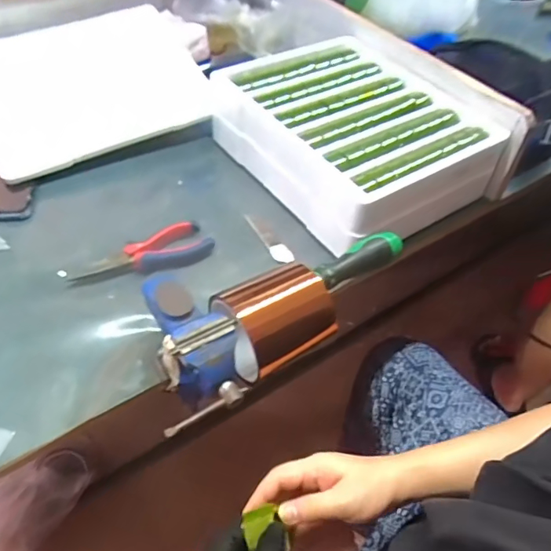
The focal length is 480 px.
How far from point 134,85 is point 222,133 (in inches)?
9.57

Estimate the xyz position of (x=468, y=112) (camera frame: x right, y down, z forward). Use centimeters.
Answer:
(24.3, -20.5, 60.9)

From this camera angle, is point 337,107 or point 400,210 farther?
point 337,107

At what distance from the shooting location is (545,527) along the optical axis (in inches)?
10.23

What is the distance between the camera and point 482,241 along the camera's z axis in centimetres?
116.8

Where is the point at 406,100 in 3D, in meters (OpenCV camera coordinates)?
(0.173, -0.229, 0.634)

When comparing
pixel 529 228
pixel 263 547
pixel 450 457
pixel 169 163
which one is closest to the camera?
pixel 263 547

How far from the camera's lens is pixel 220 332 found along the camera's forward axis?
1.309ft

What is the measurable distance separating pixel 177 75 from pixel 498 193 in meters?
0.512

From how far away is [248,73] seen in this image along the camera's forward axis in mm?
677

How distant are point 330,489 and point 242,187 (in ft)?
1.390

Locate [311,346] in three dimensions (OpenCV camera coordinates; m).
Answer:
(0.032, 0.064, 0.434)

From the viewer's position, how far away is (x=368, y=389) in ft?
2.322

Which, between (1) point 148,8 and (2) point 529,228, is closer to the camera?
(1) point 148,8

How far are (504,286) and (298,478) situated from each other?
3.187ft

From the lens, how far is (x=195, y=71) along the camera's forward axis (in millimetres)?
742

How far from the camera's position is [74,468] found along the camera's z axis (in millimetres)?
862

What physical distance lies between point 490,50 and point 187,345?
0.675 metres

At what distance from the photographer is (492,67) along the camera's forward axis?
0.782 metres

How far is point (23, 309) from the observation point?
50.3cm

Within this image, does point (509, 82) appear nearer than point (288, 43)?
Yes

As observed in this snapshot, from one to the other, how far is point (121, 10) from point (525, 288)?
43.14 inches

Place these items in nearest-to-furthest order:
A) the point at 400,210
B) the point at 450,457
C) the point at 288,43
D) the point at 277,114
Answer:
the point at 450,457, the point at 400,210, the point at 277,114, the point at 288,43
